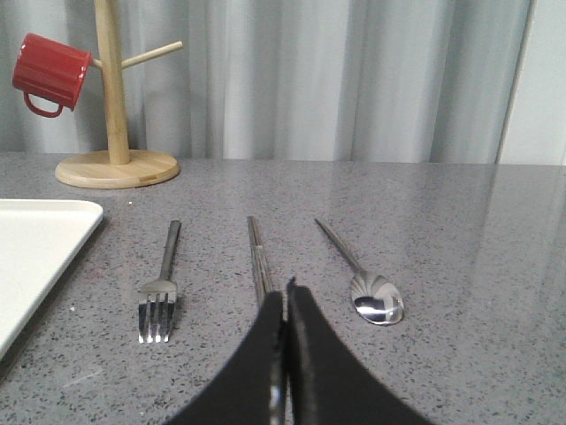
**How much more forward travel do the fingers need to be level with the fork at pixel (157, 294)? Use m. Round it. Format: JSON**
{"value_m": 0.16}

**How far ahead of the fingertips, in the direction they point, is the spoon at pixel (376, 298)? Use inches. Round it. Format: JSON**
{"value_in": 7}

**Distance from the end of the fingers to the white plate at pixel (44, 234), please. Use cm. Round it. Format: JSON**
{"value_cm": 35}

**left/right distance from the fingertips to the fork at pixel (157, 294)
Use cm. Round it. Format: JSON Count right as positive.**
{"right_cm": -9}

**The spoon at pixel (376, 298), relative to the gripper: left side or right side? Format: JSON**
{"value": "right"}

